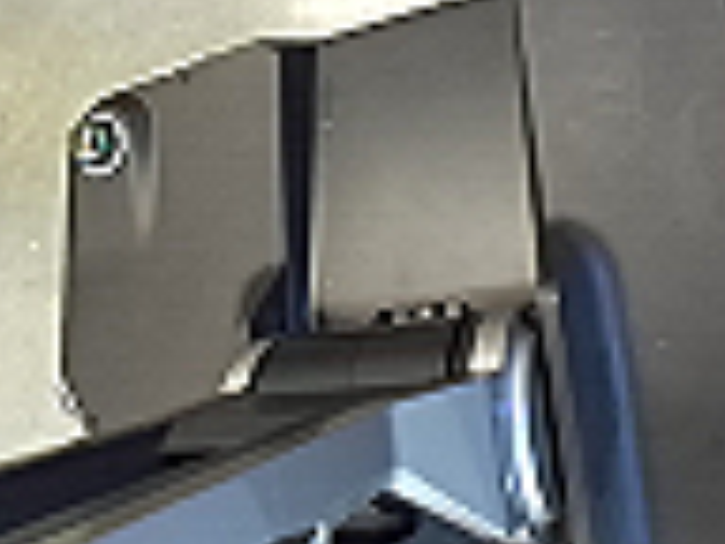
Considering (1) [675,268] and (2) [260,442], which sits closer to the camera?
(2) [260,442]

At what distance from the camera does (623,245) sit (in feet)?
1.275

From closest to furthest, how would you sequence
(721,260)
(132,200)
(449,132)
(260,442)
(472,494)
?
1. (260,442)
2. (472,494)
3. (721,260)
4. (449,132)
5. (132,200)

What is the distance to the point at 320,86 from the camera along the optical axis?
562 millimetres

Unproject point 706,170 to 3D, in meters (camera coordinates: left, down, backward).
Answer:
(-0.200, -0.059, -0.375)

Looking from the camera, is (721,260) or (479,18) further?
(479,18)

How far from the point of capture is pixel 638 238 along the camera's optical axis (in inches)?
15.19

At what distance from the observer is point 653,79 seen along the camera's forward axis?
394 millimetres

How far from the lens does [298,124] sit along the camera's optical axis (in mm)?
540

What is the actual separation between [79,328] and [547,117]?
0.420m

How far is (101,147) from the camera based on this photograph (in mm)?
592

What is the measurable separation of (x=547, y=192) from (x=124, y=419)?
37.1cm

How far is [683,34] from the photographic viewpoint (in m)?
0.388

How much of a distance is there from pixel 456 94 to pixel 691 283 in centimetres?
22.6

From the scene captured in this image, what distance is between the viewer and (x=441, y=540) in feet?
0.960

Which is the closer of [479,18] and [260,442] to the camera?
[260,442]

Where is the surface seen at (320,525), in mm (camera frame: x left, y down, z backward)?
(12, 79, -219)

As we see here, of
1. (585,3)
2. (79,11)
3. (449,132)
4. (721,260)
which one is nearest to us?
(721,260)

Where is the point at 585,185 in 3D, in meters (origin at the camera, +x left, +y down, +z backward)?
(-0.137, -0.053, -0.404)

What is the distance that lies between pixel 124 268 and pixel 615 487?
41.6 centimetres

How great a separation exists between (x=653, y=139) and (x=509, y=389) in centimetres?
18.3

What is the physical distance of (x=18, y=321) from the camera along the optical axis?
1031mm

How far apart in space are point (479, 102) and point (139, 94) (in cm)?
29.4
